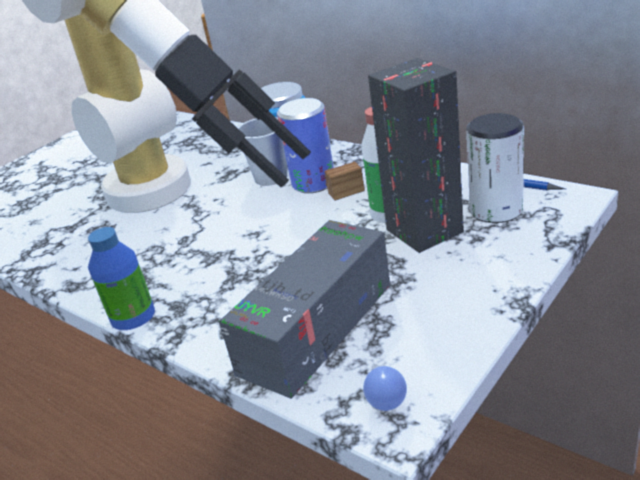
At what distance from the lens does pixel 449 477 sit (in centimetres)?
156.5

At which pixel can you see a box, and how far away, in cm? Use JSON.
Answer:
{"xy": [306, 307], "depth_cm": 65.5}

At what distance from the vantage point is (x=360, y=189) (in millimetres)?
972

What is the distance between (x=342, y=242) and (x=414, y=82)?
0.610 feet

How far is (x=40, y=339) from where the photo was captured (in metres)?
2.239

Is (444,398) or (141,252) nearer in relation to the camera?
(444,398)

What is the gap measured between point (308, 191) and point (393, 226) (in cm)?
17.7

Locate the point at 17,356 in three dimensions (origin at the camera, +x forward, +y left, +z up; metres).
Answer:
(2.183, 0.957, -0.368)

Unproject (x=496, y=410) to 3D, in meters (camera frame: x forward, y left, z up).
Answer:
(1.660, -0.425, -0.410)

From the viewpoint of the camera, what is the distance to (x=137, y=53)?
2.468ft

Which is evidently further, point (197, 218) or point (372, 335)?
point (197, 218)

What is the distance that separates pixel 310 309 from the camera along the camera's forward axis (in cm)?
65.4

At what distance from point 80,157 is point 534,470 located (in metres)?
1.169

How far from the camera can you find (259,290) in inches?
27.14

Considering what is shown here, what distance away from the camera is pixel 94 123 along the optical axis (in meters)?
0.965

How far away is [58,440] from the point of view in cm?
184.9

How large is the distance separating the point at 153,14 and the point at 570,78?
703mm

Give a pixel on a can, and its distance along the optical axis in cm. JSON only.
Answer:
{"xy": [314, 136], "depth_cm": 94.7}

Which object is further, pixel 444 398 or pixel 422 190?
pixel 422 190
